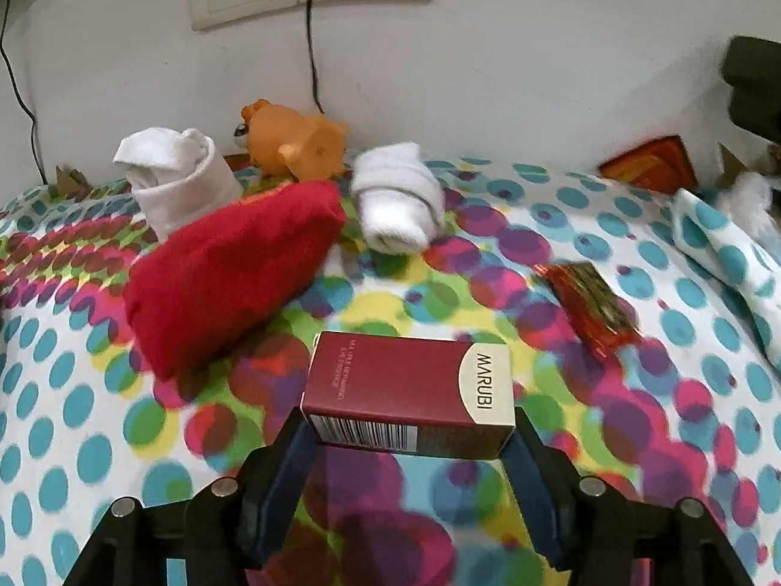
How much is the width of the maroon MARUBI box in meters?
Around 0.036 m, I'd say.

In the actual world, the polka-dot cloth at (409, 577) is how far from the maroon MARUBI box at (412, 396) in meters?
~0.058 m

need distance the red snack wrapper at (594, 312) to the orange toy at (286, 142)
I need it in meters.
Estimated: 0.182 m.

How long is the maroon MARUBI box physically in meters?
around 0.060 m

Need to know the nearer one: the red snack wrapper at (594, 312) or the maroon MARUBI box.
The maroon MARUBI box.

